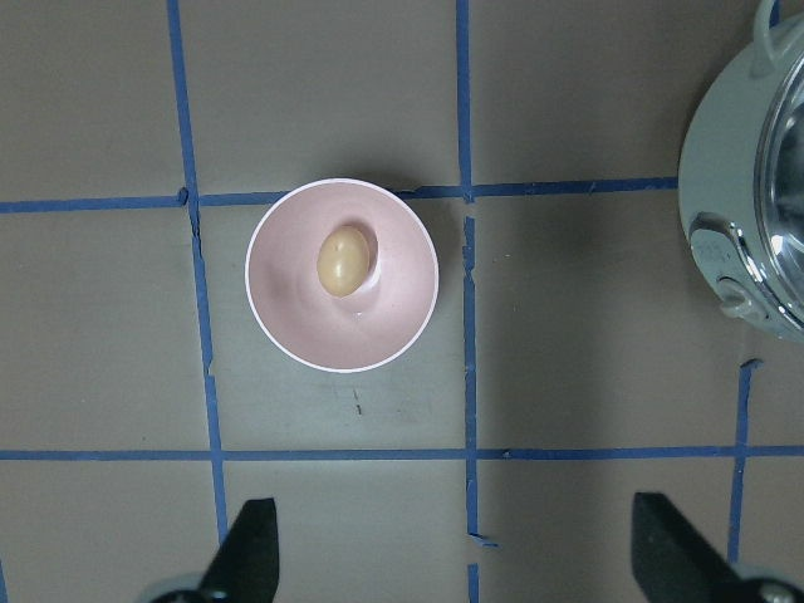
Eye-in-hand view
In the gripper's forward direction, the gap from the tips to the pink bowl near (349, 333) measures 0.344 meters.
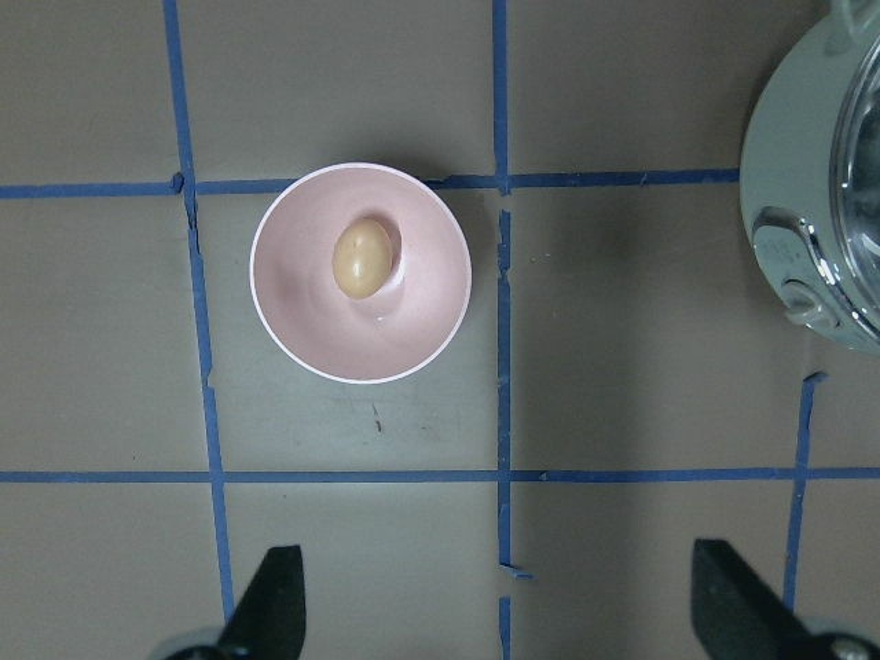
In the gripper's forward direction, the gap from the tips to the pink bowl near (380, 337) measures 0.291 meters.
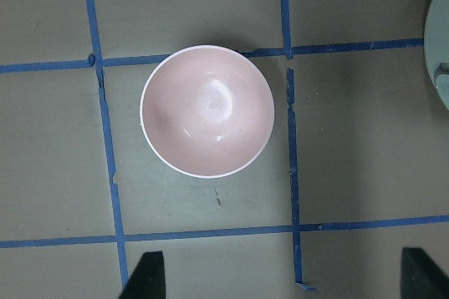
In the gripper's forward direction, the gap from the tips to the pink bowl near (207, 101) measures 0.333 meters.
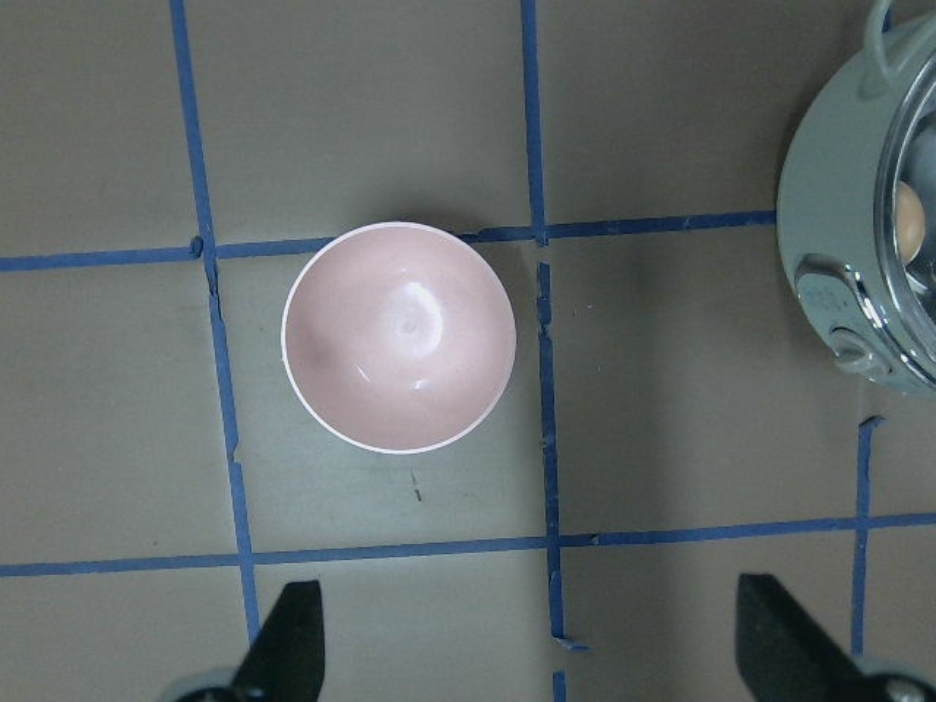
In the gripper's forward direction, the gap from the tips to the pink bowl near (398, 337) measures 0.334 meters.
